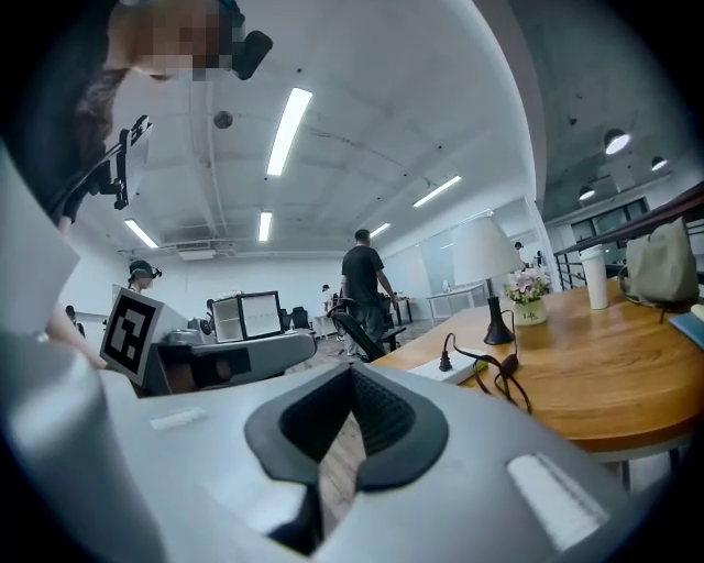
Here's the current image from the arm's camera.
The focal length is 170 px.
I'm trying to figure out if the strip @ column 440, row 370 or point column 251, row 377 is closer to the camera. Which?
Point column 251, row 377
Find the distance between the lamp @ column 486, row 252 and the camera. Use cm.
34 centimetres
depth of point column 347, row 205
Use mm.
4401 millimetres
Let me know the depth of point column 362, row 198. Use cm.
422 centimetres
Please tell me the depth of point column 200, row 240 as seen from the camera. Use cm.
307 centimetres
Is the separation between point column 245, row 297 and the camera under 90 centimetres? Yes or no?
No
